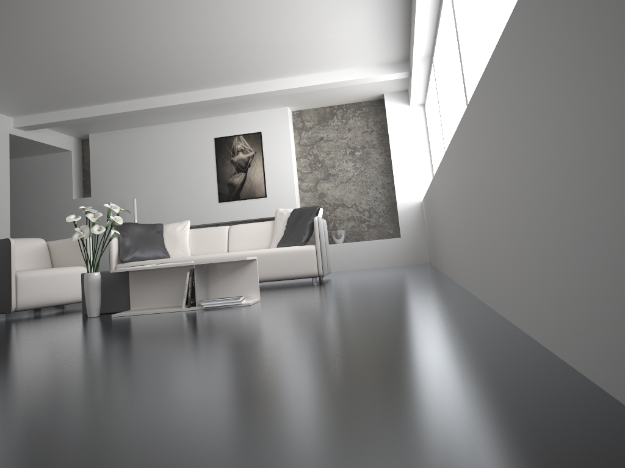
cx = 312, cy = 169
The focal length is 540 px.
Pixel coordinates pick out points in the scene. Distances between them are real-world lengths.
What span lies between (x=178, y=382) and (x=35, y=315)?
368cm

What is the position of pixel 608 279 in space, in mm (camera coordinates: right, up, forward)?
(515, -191, 934)

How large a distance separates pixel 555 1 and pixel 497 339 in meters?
1.02

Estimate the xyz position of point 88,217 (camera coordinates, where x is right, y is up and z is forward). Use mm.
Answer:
(-1559, -337, 3745)

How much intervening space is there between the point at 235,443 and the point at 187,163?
757 centimetres

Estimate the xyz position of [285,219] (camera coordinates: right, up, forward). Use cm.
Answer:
(-30, -55, 601)

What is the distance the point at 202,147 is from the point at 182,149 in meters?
0.34

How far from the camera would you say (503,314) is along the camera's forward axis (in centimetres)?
203

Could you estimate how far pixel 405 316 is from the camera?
7.57 ft

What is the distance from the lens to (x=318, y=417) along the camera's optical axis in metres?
1.02

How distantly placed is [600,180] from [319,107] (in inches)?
294

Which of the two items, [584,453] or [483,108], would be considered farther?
[483,108]

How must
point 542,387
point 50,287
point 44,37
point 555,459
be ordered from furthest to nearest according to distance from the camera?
point 44,37
point 50,287
point 542,387
point 555,459

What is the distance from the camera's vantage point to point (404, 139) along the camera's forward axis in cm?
776

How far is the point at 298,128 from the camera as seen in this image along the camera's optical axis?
8331 millimetres

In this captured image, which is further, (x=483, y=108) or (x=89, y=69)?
(x=89, y=69)

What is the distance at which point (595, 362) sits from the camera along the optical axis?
1.06 meters

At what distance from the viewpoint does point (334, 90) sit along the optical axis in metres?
7.50

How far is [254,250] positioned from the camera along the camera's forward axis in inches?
215

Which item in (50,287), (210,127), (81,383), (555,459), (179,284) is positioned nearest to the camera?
(555,459)

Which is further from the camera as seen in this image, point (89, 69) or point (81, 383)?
point (89, 69)

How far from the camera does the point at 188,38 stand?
531cm

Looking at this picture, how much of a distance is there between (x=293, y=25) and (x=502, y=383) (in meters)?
4.53
